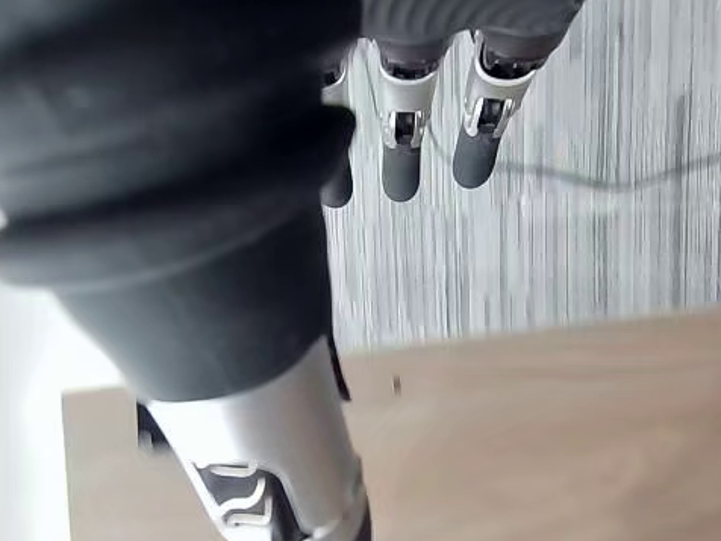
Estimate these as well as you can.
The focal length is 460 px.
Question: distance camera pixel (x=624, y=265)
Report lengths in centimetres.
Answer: 87.4 centimeters

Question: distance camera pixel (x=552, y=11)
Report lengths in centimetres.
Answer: 8.3 centimeters

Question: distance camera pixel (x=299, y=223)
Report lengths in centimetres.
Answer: 6.1 centimeters

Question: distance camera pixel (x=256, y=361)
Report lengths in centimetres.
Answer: 6.1 centimeters

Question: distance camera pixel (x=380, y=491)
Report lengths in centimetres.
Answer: 33.1 centimeters

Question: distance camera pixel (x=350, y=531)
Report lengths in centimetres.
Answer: 7.3 centimeters

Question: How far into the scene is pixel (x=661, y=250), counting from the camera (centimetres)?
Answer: 80.6 centimeters

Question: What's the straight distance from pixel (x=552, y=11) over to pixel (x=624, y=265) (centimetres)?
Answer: 91.5 centimeters

